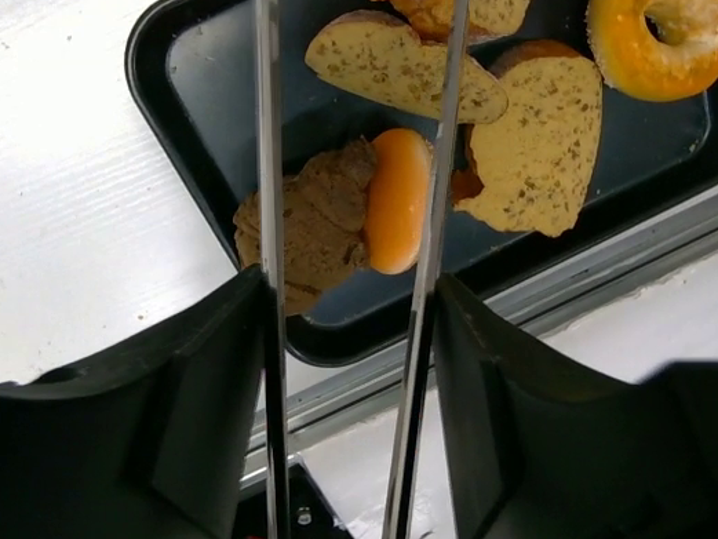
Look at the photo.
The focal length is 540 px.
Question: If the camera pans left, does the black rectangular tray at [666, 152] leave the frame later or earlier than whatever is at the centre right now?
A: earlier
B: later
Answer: A

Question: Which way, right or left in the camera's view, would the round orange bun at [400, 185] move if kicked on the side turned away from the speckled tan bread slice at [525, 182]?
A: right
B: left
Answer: A

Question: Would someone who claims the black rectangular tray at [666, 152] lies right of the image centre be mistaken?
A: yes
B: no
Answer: B

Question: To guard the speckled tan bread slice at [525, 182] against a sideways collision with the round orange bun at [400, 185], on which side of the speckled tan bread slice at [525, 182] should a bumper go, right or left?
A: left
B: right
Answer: A

